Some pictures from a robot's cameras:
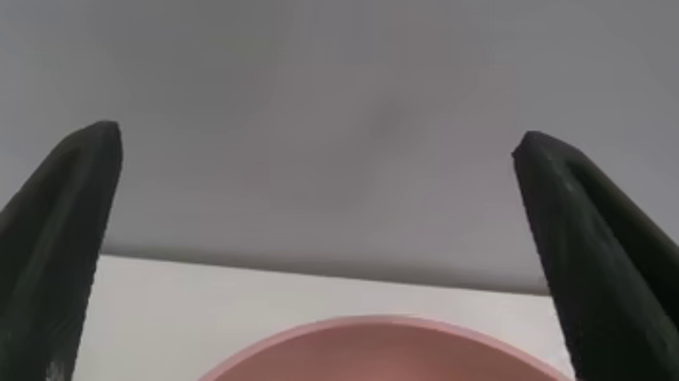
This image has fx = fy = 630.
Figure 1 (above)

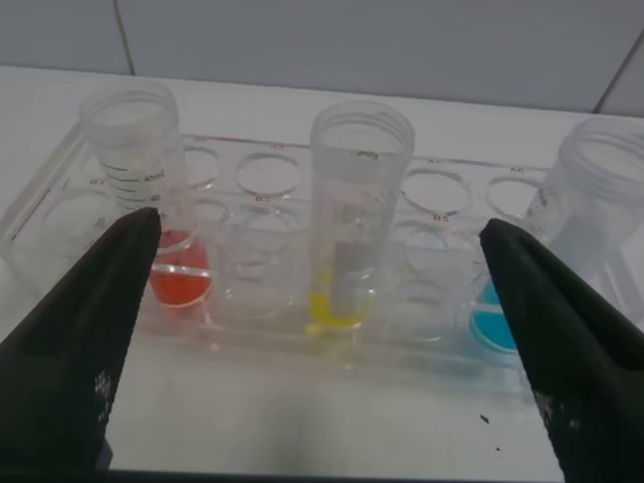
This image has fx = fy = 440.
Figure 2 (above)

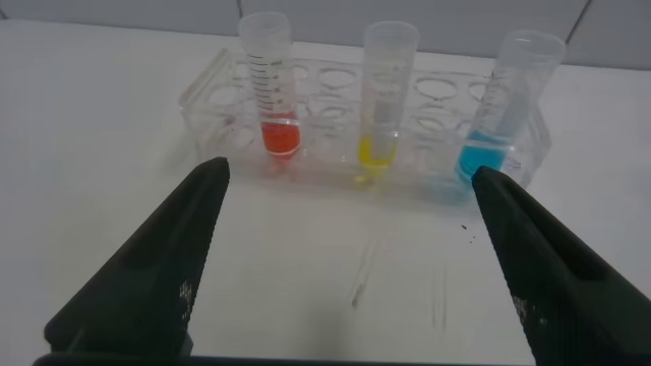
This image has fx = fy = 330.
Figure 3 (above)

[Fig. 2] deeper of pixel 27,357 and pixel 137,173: Pixel 137,173
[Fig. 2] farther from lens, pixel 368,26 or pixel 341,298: Pixel 368,26
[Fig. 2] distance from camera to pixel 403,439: 19.1 centimeters
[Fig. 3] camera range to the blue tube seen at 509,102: 18.8 centimeters
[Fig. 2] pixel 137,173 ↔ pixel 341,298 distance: 9.1 centimeters
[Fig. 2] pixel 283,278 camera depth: 21.0 centimeters
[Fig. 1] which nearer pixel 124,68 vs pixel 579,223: Pixel 579,223
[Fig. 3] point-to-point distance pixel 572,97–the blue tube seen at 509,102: 23.4 centimeters
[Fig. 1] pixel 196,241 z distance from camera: 27.2 centimeters
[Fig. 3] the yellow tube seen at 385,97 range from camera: 19.7 centimeters
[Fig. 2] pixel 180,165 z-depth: 14.7 centimeters
